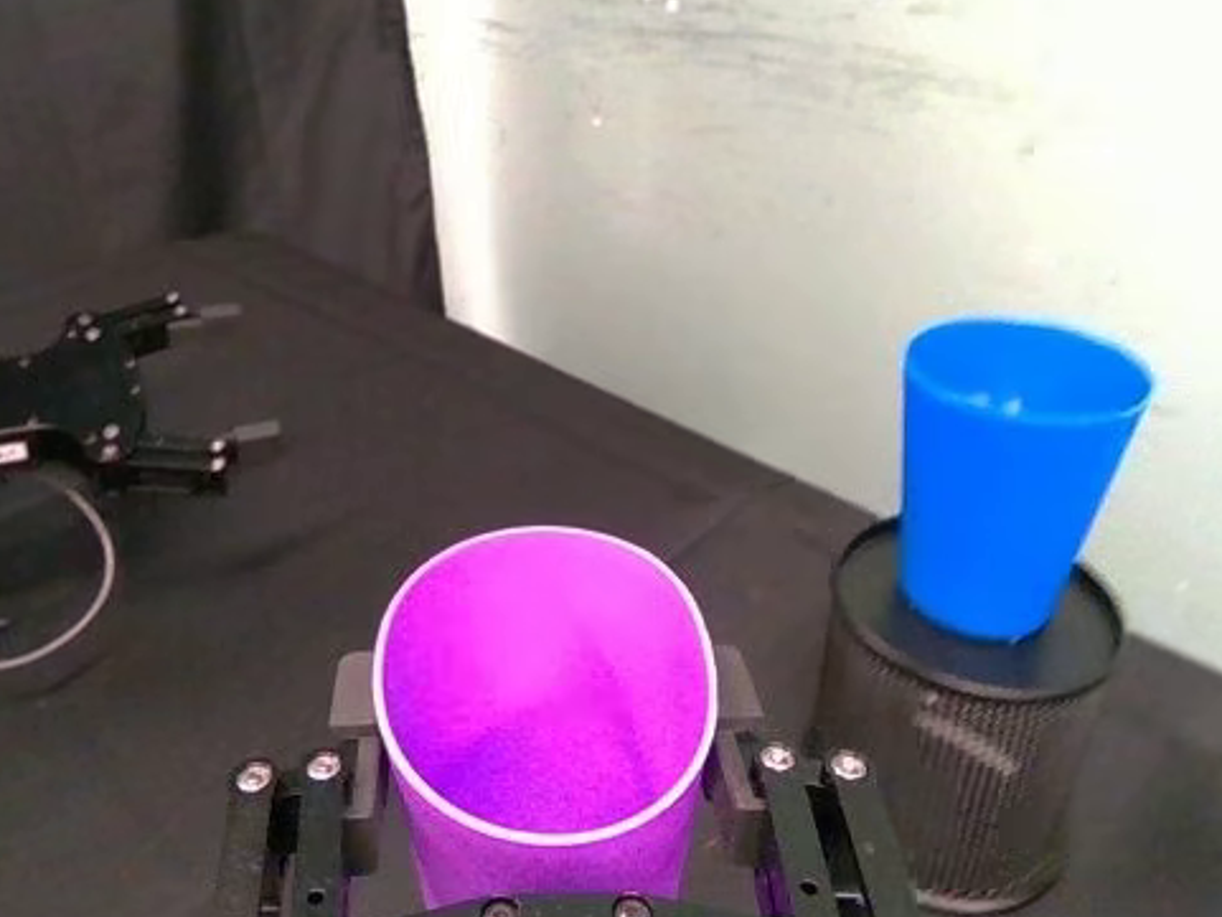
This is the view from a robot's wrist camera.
**Question:** longest dimension the blue cup near x=1014, y=501
**Answer:** ~9.5 cm

